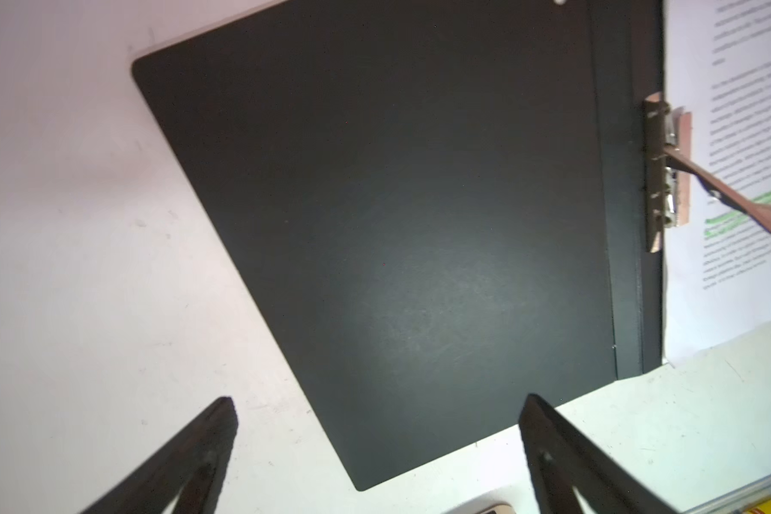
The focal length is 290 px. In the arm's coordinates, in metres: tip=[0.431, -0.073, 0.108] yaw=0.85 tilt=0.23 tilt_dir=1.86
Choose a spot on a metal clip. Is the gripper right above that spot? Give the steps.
Metal clip: pixel (658, 174)
Spot straight below the gripper: (350, 295)
Gap right in the image ~ 0.202 m
Gap up in the image ~ 0.072 m
Image right, in the arm's axes = (cos(yaw), sin(yaw)) = (cos(0.85), sin(0.85)) = (0.660, 0.751)
Image up, in the arm's axes = (-sin(yaw), cos(yaw)) = (-0.751, 0.660)
Move = gap right * image right + gap up * image up = 0.202 * (0.660, 0.751) + 0.072 * (-0.751, 0.660) = (0.079, 0.199) m
New position = tip + move = (0.431, -0.073) + (0.079, 0.199) = (0.510, 0.126) m
Distance to move = sqrt(0.079**2 + 0.199**2) = 0.214 m
Lined up (within 0.02 m)? 0.214 >= 0.02, so no
